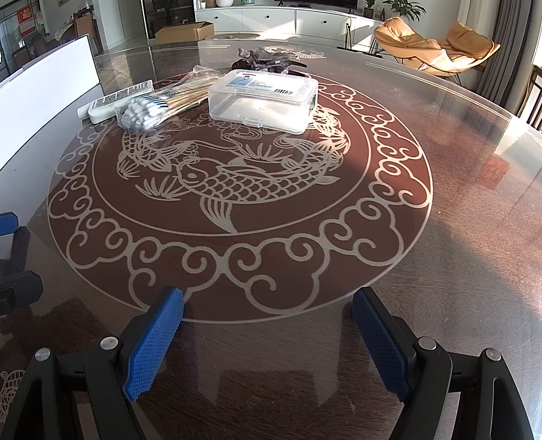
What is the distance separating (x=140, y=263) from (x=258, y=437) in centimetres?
11.0

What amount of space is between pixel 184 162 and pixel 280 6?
2.896m

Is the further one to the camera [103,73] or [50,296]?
[103,73]

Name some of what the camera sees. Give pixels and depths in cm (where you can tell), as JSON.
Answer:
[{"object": "clear lidded plastic box", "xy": [263, 100]}, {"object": "white tube", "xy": [120, 99], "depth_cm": 23.9}, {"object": "white board", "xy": [23, 102]}, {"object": "black crumpled bag", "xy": [265, 59], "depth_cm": 25.6}]

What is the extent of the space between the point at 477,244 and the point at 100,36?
16.429ft

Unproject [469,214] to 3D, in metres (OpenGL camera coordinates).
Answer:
(0.156, 0.004, -0.157)

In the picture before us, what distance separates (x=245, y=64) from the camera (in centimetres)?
26.2

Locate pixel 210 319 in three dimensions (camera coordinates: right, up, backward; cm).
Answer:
(-2.9, -4.8, -11.4)

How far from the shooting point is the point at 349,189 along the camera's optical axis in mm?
168

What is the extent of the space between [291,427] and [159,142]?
0.225m

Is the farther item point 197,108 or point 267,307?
point 197,108

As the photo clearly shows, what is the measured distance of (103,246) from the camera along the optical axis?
13.7 cm

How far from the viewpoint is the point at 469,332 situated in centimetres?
10.4

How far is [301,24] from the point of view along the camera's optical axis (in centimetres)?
207.2

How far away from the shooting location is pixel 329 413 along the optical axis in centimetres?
8.7

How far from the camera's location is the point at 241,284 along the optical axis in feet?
0.414

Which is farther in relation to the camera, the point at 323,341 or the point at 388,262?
the point at 388,262

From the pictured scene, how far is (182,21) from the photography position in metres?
2.357
